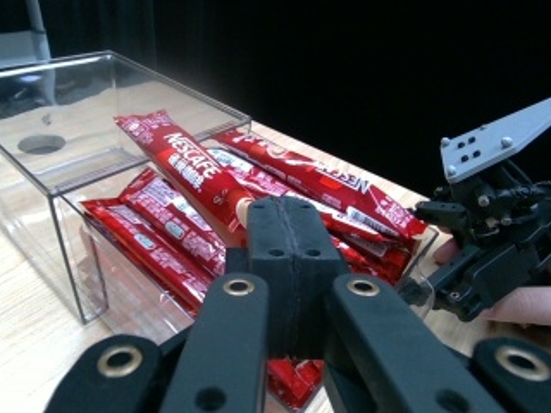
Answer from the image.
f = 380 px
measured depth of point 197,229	194 millimeters.
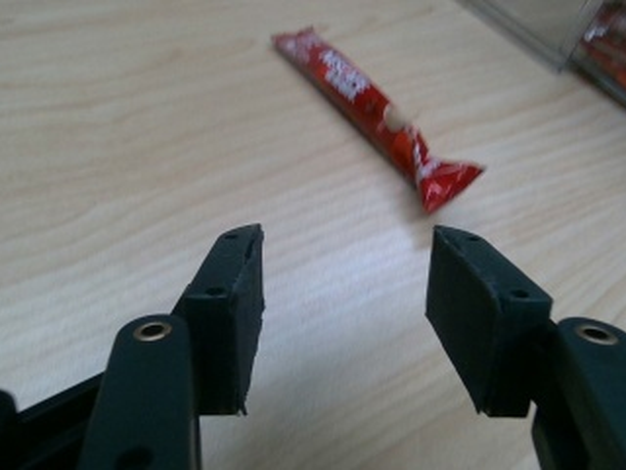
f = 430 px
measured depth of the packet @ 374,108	192 millimeters.
